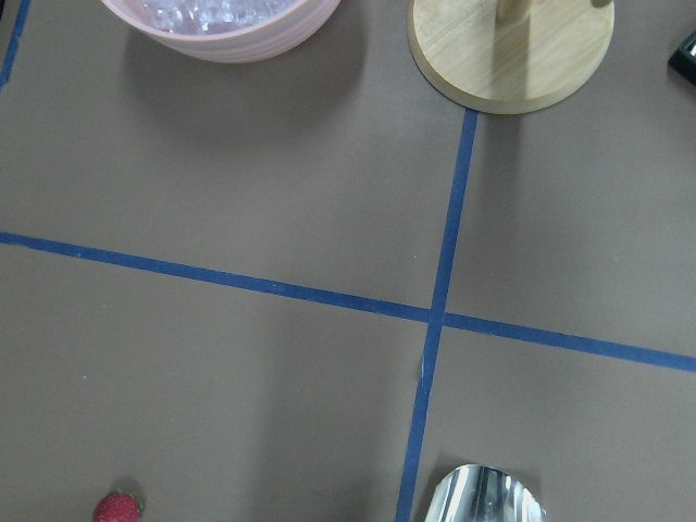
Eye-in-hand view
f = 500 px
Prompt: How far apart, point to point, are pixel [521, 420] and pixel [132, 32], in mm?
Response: 439 mm.

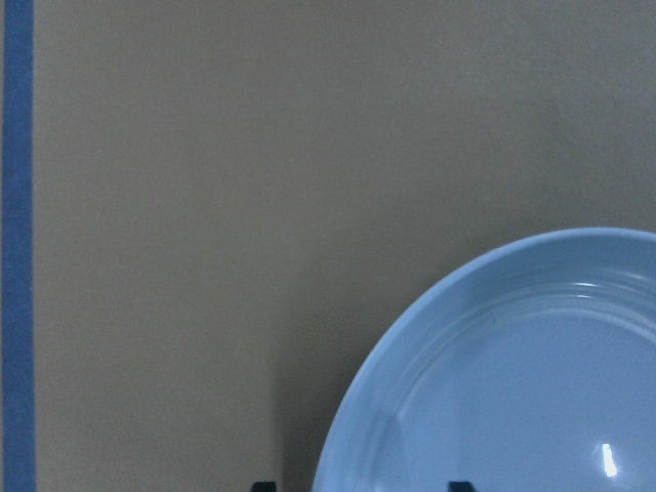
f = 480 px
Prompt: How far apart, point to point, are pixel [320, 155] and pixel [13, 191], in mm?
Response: 108 mm.

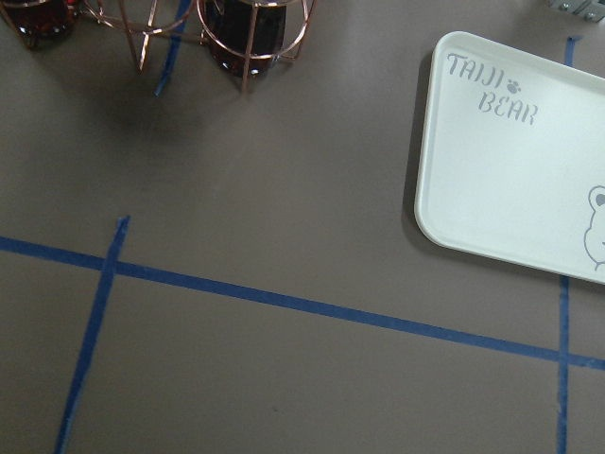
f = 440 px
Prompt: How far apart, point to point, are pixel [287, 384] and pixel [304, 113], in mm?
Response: 235 mm.

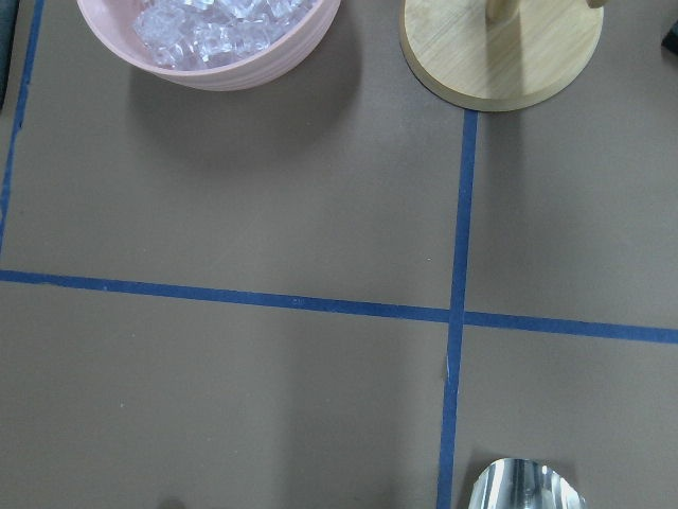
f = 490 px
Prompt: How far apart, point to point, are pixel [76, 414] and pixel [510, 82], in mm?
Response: 435 mm.

